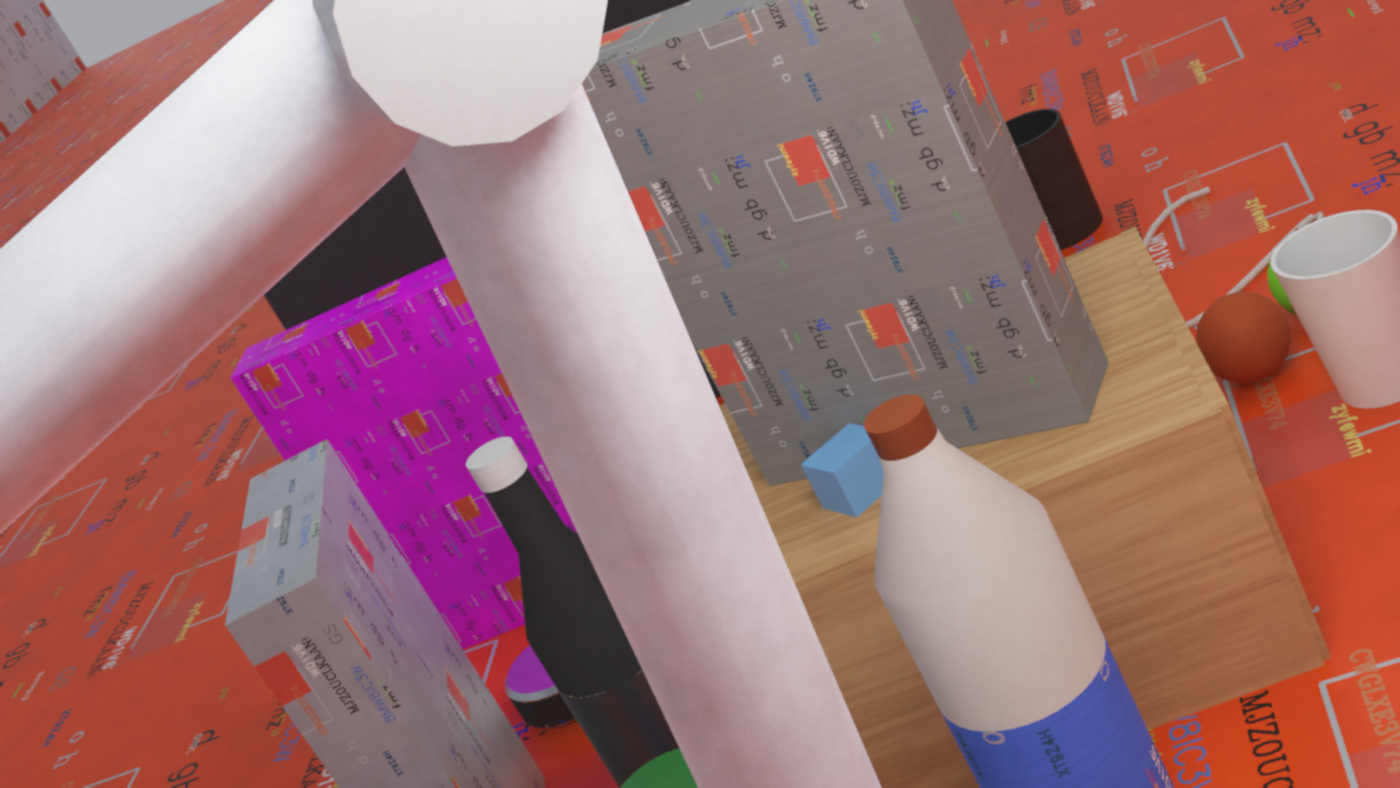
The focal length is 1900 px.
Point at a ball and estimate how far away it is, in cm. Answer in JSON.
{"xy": [1244, 337], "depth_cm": 131.7}
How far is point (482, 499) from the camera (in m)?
1.50
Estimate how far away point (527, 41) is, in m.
0.58
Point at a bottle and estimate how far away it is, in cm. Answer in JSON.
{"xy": [999, 619], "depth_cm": 87.0}
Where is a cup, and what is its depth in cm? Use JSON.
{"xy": [1348, 300], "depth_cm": 121.4}
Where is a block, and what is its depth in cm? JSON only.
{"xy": [846, 472], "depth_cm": 107.5}
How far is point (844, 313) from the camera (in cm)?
106.9
